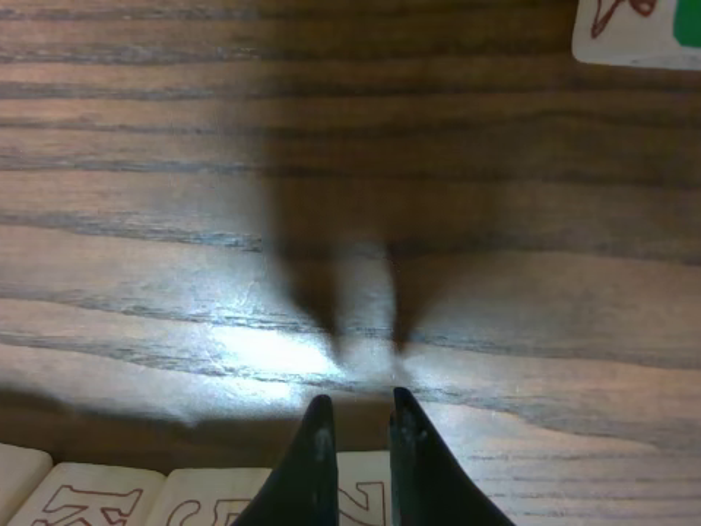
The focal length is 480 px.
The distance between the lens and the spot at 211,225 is 9.9 cm.
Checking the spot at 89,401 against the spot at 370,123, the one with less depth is the spot at 370,123.
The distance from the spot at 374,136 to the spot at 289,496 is 6.4 cm.
